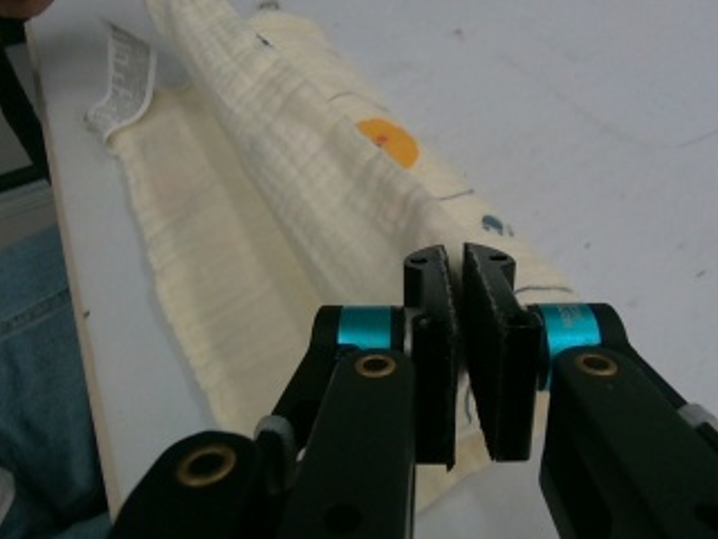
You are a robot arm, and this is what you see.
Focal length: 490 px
Question: Checking: how far is point (378, 288) from point (337, 227) (centimetres)? Answer in JSON.
Answer: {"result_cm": 2.8}

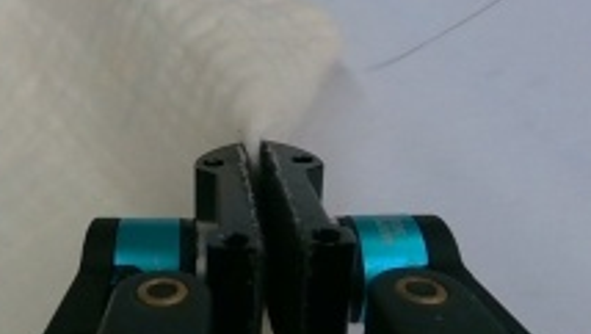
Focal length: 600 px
Question: Checking: how far is point (194, 103) from point (454, 274) (centimetres)? Answer in JSON.
Answer: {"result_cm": 6.5}

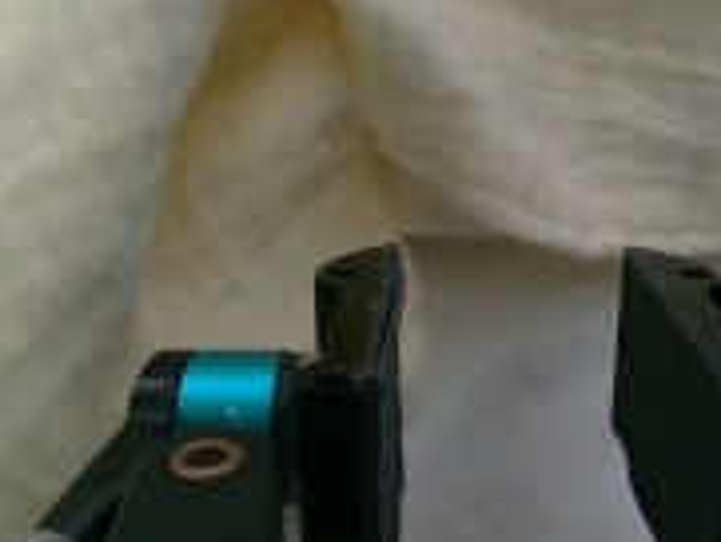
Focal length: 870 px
Question: Checking: how far is point (679, 189) from point (9, 376) (centimetres)? Answer in JSON.
Answer: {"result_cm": 9.8}

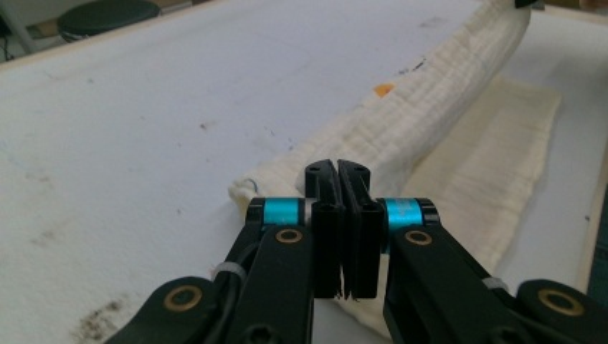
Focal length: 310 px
Question: Checking: how far is point (241, 218) from point (204, 135) (centimetres)? Answer in JSON.
Answer: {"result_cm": 9.2}

